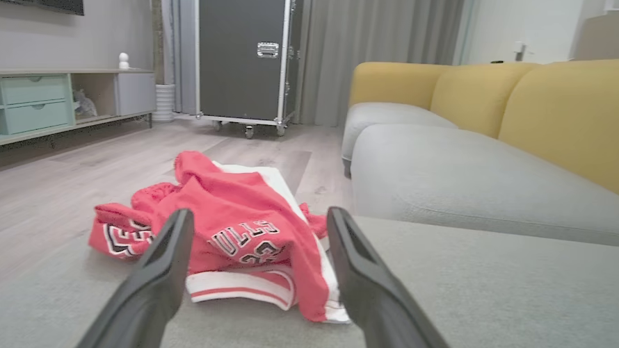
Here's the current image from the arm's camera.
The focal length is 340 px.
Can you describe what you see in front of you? A crumpled red and white garment with lettering lies on a grey surface between two dark gripper fingers, in a room with a yellow and grey sofa, a low cabinet and a black case on wheels.
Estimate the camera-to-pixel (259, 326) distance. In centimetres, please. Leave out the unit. 26
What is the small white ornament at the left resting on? The low cabinet
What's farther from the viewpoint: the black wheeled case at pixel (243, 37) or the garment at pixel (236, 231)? black wheeled case
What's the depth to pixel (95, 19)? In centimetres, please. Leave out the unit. 248
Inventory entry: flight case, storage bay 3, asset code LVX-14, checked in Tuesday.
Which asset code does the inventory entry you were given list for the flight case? The asset code listed is LVX-14.
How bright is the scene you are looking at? Bright and evenly lit
